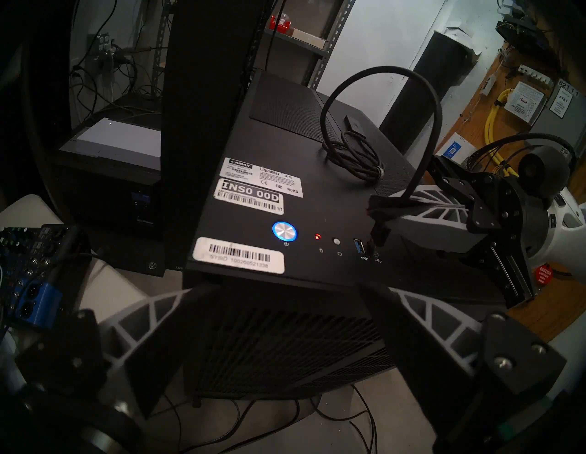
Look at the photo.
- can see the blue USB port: Yes.
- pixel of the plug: 379,234
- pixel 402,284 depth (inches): 6.3
